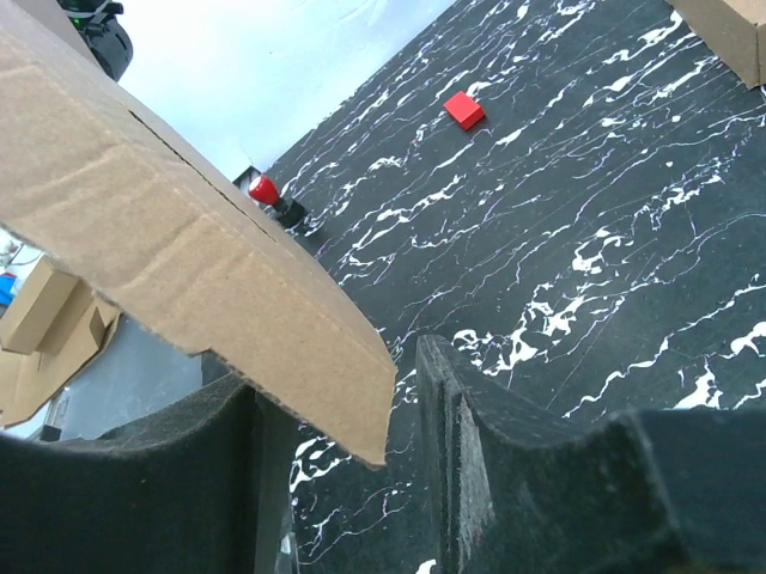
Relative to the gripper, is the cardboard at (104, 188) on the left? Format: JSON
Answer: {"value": true}
